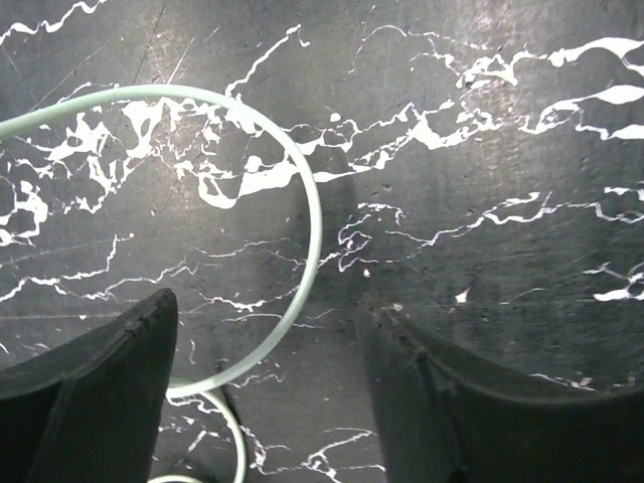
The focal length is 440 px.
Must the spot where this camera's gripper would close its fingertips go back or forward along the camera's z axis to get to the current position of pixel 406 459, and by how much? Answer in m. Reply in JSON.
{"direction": "back", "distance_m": 0.050}

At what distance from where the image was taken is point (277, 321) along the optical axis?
0.217 meters

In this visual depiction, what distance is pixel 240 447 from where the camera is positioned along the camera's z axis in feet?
0.752

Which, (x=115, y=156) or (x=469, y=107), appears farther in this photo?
(x=115, y=156)

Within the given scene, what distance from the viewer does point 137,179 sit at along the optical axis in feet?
0.706

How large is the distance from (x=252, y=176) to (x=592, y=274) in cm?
15.3

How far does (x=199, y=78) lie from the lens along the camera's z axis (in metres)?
0.203

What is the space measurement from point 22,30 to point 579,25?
0.852 feet

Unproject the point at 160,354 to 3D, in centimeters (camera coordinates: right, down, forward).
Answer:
(-4.7, 3.3, 12.1)

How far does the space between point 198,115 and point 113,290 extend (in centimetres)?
10.6

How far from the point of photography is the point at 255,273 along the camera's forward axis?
214mm

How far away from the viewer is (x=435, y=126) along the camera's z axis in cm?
19.3

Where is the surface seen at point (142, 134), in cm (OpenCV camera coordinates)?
(-9.1, -5.4, 21.1)

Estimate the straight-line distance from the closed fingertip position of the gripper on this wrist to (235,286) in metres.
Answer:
0.073

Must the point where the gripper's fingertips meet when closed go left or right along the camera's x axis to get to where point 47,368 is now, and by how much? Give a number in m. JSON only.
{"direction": "left", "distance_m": 0.031}

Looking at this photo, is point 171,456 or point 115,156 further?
point 171,456

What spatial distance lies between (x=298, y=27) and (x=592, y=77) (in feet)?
0.395

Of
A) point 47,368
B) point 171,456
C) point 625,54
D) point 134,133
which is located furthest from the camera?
point 171,456

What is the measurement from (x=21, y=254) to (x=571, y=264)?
0.280 meters

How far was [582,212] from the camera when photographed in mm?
190

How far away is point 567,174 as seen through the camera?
189 millimetres

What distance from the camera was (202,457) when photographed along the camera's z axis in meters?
0.235

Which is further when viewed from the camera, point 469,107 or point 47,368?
point 469,107

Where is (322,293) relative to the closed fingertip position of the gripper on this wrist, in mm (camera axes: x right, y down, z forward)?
(19, 6, 63)

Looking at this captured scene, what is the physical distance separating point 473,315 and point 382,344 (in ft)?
0.334

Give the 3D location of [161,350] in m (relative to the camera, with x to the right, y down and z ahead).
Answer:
(-0.047, 0.032, 0.123)

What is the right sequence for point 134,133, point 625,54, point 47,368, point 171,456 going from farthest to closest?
point 171,456 > point 134,133 > point 625,54 > point 47,368
